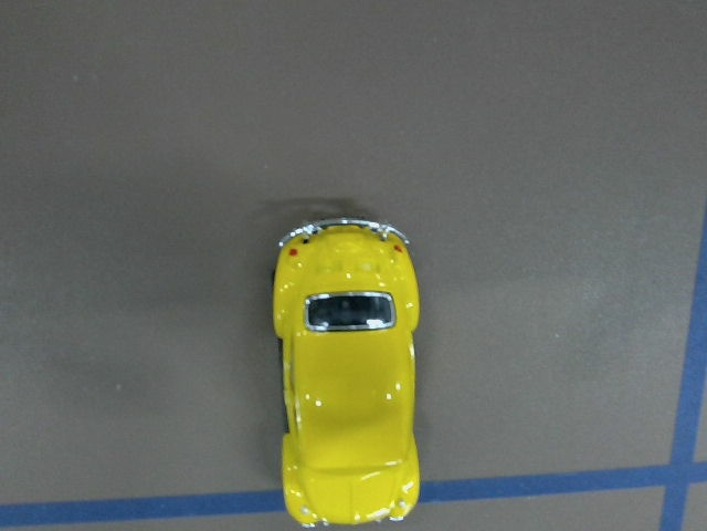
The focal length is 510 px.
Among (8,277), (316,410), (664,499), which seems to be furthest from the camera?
(664,499)

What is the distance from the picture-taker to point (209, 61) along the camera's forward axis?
0.162m

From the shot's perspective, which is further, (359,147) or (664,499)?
(664,499)

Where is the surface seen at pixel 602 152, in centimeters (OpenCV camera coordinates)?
(8.7, -3.9, 17.7)

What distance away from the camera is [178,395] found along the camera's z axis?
0.612 feet

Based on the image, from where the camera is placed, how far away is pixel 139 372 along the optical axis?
0.184m

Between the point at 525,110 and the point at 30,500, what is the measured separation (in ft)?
0.759

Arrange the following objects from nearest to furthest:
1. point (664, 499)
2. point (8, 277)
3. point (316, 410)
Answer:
point (316, 410) → point (8, 277) → point (664, 499)

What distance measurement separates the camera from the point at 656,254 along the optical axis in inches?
7.40

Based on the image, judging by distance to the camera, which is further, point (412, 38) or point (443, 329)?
point (443, 329)

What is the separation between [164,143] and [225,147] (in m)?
0.020

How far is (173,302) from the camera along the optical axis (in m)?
0.179

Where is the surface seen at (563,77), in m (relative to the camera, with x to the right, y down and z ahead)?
(0.071, -0.062, 0.171)

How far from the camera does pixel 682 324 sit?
0.196 meters

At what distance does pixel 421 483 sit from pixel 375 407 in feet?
0.233

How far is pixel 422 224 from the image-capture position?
0.586 ft

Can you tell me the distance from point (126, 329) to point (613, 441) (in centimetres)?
19.3

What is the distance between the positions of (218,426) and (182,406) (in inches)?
0.59

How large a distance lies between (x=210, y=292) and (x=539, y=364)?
0.125m

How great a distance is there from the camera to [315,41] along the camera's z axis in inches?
6.42

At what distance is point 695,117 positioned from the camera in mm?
177

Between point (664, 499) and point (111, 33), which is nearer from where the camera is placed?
point (111, 33)

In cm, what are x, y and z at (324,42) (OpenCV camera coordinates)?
(-0.9, -7.1, 16.3)
